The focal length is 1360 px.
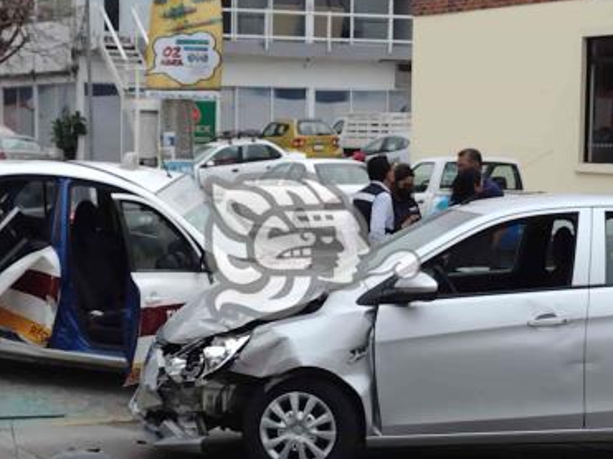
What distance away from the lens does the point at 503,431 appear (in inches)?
302

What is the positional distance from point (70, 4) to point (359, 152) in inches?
418

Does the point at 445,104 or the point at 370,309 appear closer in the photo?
the point at 370,309

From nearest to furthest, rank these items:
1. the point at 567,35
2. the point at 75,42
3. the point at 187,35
the point at 187,35
the point at 567,35
the point at 75,42

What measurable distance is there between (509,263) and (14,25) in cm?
3484

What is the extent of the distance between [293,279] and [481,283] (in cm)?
111

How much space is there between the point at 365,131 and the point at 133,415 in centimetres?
3048

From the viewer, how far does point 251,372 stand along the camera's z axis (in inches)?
299

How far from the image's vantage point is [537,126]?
22.6 m

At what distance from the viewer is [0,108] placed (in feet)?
155

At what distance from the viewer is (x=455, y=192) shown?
473 inches

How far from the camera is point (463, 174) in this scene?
11.9m

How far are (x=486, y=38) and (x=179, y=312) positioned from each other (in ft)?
53.1

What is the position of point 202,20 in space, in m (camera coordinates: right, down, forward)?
(-1.16, -2.32, 15.17)

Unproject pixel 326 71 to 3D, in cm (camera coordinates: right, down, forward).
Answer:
(65, -520, 4497)

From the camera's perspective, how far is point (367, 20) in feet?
148

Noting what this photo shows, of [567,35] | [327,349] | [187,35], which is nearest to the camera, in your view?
[327,349]

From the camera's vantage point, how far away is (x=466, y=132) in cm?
2415

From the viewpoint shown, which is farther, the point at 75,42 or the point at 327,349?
the point at 75,42

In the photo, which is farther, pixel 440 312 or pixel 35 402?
pixel 35 402

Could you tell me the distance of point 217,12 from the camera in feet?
50.3

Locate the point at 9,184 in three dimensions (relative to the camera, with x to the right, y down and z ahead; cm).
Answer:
(-232, -35, 1064)

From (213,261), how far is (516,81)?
47.9 ft
